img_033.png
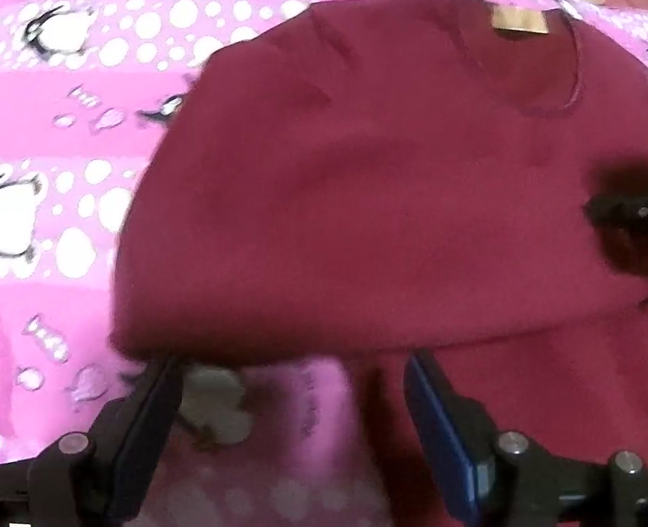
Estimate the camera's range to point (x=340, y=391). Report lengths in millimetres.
about 161 millimetres

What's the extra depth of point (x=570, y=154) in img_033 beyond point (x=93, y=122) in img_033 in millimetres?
about 51 millimetres

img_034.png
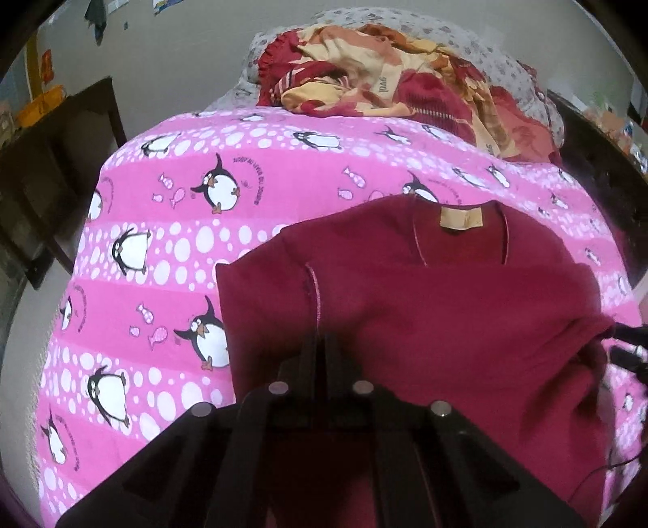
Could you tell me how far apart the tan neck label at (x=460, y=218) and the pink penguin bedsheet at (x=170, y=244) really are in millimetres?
about 272 millimetres

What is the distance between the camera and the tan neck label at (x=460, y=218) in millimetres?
about 201 millimetres

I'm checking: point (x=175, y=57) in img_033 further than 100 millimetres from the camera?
yes

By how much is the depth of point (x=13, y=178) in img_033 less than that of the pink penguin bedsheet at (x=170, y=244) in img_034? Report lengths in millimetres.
36 millimetres

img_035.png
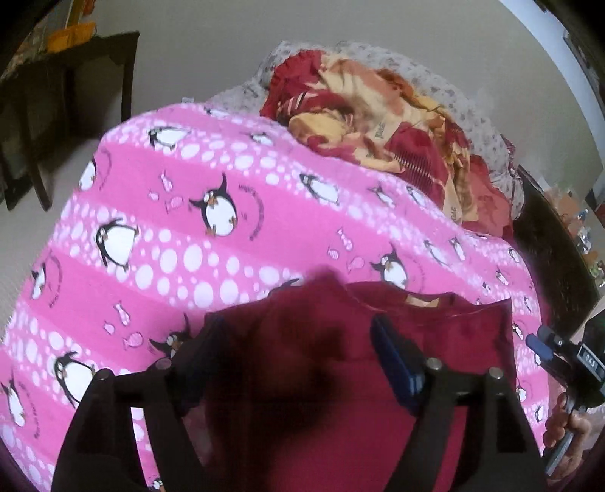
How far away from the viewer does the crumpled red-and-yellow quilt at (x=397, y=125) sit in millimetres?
about 539 millimetres

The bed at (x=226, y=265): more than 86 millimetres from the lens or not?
yes

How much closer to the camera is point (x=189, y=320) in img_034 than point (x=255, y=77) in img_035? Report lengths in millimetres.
486 millimetres

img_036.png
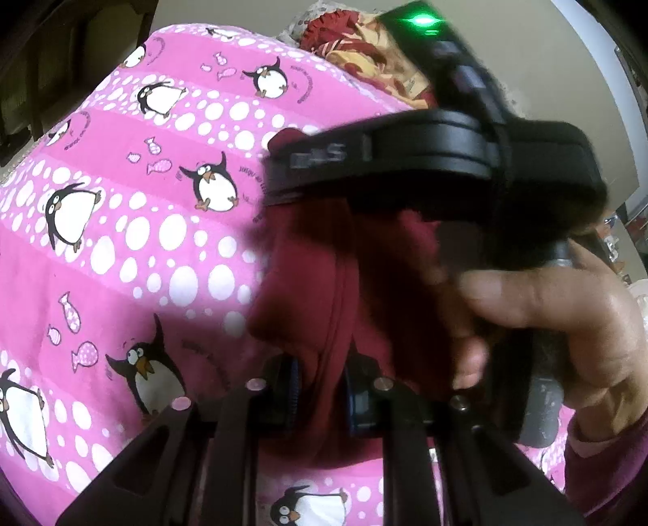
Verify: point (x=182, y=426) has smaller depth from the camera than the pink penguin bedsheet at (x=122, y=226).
yes

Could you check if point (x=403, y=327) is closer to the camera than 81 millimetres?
no

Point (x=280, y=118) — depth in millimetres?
about 201 millimetres

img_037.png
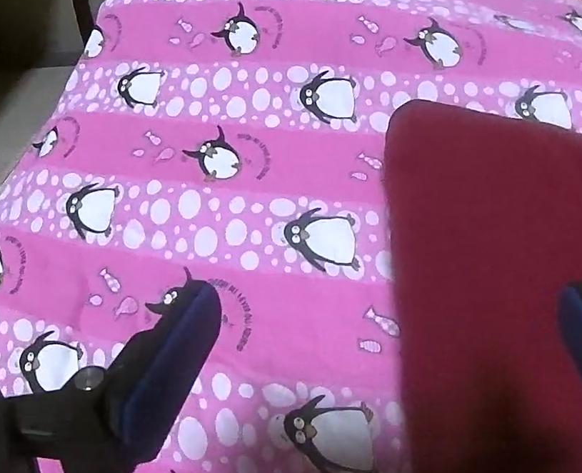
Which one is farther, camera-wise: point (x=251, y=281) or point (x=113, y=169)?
point (x=113, y=169)

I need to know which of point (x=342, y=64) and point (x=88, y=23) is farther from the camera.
point (x=88, y=23)

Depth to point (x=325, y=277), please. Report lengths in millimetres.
about 288 millimetres

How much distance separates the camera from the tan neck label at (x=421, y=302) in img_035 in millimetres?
about 224 millimetres

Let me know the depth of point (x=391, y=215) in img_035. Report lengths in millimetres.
about 288 millimetres

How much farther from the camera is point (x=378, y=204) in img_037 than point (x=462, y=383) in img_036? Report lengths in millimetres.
233 millimetres

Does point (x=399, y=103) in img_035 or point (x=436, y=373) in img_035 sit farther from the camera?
point (x=399, y=103) in img_035

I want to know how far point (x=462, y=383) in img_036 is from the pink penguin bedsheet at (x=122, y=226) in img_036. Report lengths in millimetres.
about 205 millimetres

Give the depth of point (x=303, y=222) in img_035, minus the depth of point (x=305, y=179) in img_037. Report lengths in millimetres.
-122 millimetres

